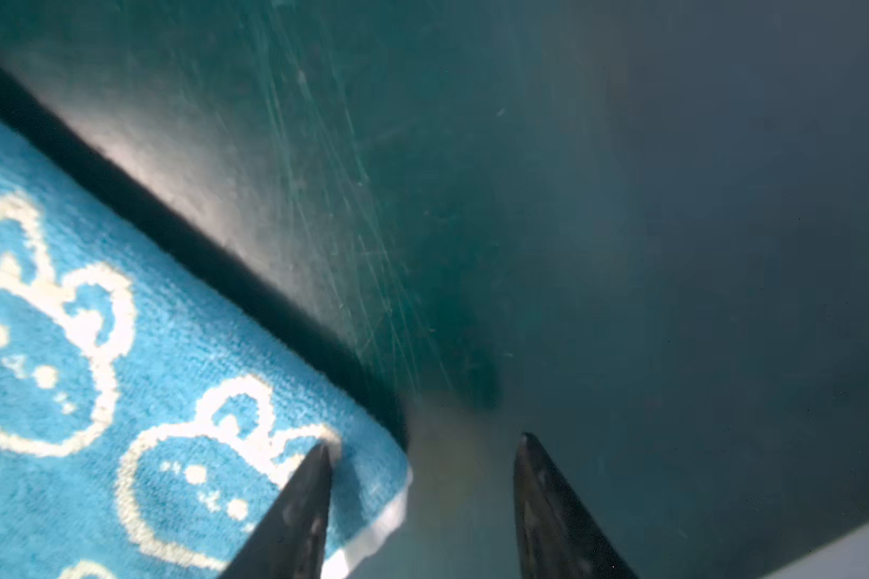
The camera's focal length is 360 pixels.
Sideways adjustment for the towel at pixel (58, 351)?
=> 0.082 m to the left
How far does the hand need to go straight ahead to be even with the towel at pixel (58, 351)?
=> 0.006 m
Up or down relative to the camera picture to get the arm pointing at the towel at pixel (58, 351)?
=> Up
